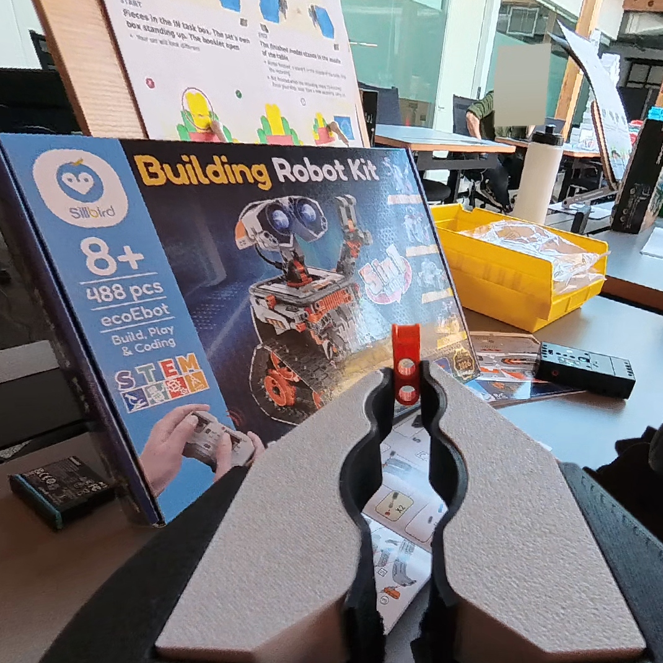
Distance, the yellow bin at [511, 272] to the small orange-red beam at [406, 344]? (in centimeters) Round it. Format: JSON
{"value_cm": 57}
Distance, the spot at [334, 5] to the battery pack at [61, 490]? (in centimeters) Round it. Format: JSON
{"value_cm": 54}
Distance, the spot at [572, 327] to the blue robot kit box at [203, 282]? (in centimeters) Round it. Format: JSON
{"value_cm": 56}
